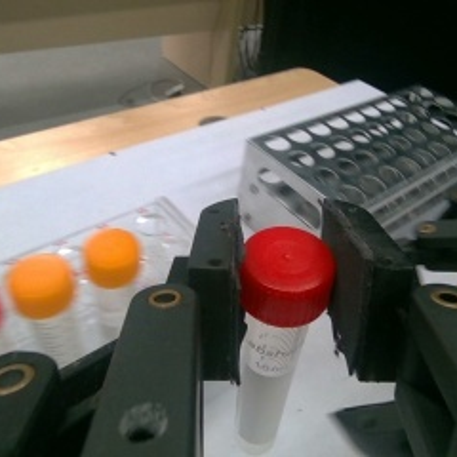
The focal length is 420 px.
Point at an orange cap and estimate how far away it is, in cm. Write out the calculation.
Position in the image: (40, 275)
Edge pixels: (40, 254), (40, 318)
Size in the image = 318 − 254 = 64 px
True size ≈ 2.2 cm
Distance from the camera = focal length × true size ÷ size in the image = 420 × 2.2 ÷ 64 = 14.4 cm
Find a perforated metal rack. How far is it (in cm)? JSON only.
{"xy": [379, 155], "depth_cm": 31.6}
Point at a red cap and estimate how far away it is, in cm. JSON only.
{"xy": [290, 265], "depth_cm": 9.8}
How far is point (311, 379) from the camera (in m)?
0.254
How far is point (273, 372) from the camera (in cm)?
12.6
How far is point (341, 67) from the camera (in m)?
1.330
